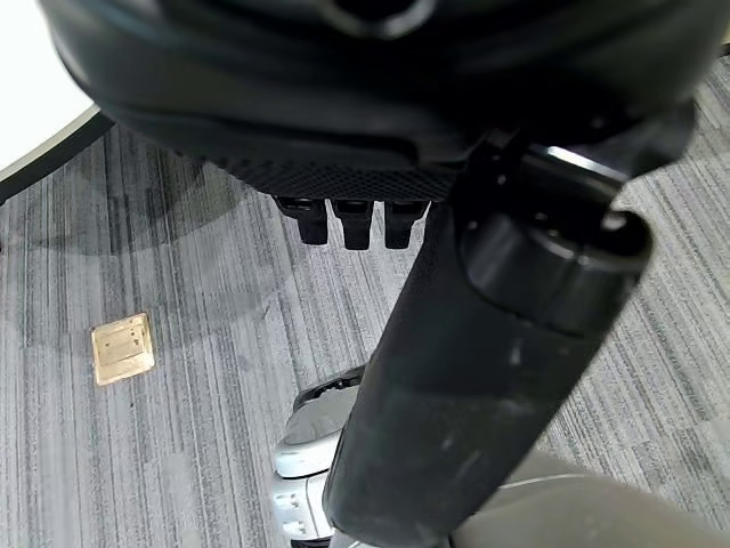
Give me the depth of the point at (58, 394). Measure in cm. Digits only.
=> 68
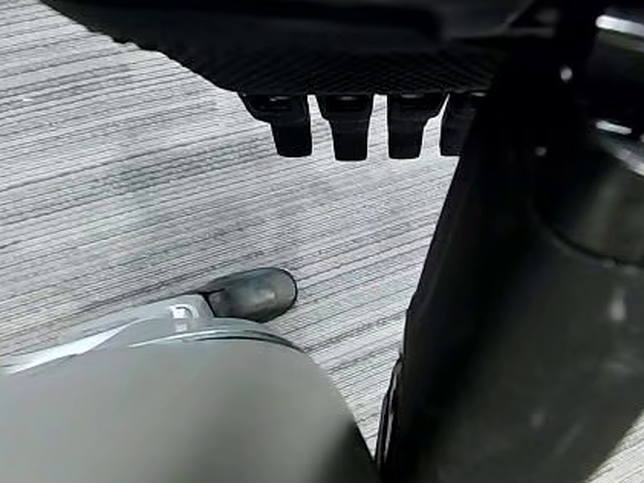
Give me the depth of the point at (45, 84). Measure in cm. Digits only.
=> 62
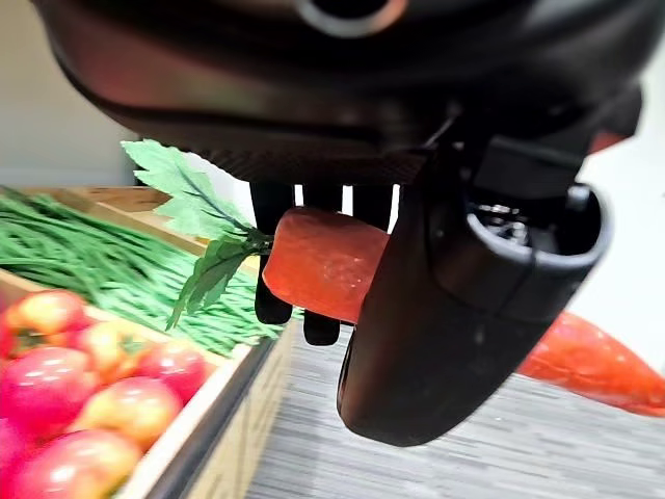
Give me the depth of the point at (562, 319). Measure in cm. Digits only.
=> 11
